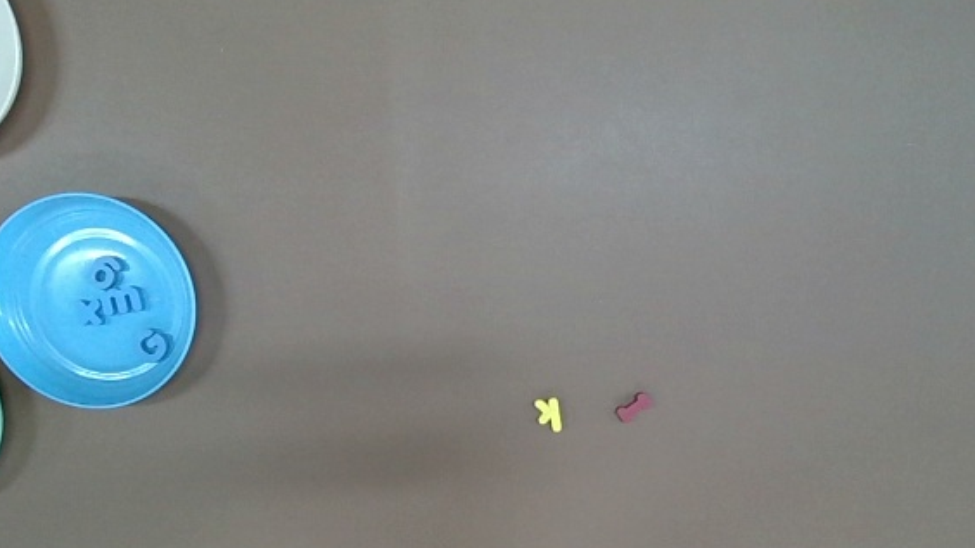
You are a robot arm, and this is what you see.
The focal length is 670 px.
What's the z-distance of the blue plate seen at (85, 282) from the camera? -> 24.4 inches.
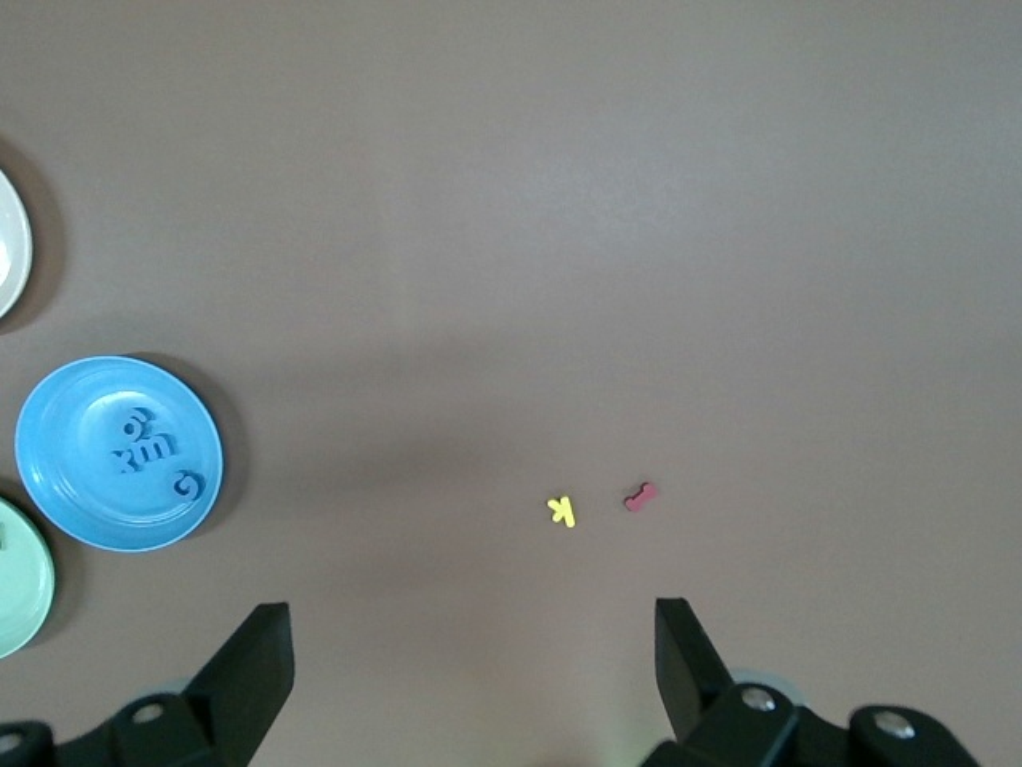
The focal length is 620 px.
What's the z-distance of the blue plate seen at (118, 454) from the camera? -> 24.1 inches.
